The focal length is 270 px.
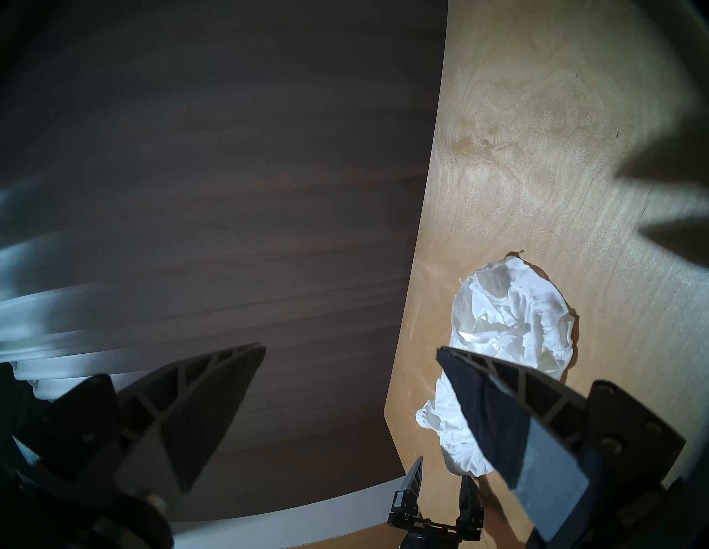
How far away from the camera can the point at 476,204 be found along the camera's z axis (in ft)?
0.954

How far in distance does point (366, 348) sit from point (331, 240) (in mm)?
731

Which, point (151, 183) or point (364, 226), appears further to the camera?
point (364, 226)

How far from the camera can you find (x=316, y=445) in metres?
1.943

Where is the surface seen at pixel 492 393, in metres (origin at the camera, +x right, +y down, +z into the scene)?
(0.042, 0.036, 0.075)

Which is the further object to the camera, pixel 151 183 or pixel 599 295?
pixel 151 183

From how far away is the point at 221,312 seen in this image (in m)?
1.081

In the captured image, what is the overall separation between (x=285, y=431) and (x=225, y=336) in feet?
3.563

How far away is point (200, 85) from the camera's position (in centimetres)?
60.2

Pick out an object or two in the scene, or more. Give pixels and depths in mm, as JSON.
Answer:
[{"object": "pants", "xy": [510, 317], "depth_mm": 265}]

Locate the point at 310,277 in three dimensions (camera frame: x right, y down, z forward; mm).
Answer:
(-163, 22, 1089)

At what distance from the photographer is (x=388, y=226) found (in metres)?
1.045

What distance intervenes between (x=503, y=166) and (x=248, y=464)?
2368 mm

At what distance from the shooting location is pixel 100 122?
568 mm

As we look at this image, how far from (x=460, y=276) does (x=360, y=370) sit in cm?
137.1

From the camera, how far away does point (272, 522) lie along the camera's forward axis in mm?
1183

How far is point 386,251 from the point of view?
111.4cm
